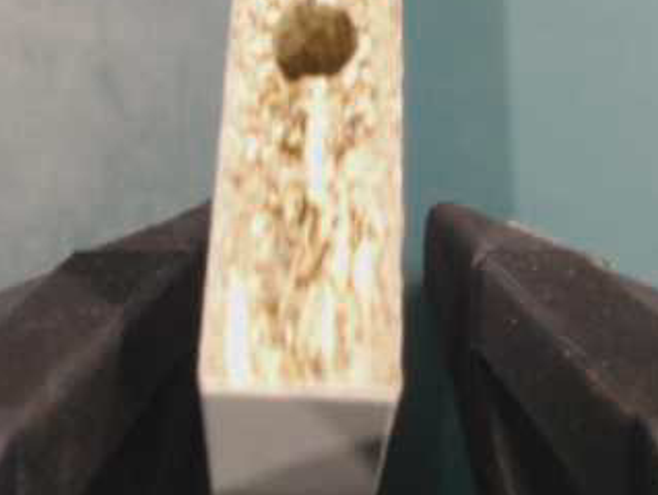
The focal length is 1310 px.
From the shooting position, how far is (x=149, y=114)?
17.5 centimetres

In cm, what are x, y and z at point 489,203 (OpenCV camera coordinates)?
(2.1, -0.6, 17.1)

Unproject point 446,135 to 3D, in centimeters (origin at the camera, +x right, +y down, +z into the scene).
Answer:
(1.6, -1.5, 17.5)

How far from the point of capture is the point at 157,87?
17.7 centimetres

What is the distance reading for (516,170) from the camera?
0.173m

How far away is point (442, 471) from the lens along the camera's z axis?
0.506 feet

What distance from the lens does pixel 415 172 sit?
0.565 ft

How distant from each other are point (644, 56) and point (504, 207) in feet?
0.106

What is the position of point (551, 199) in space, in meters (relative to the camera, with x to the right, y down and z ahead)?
(0.029, -0.006, 0.172)

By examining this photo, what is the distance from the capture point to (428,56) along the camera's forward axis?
0.181 meters

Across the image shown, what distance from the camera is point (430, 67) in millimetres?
180

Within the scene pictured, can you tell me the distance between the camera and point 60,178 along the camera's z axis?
0.170m

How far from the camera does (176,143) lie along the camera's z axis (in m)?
0.173

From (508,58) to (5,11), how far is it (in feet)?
0.231

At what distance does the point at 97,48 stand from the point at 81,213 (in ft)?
0.085
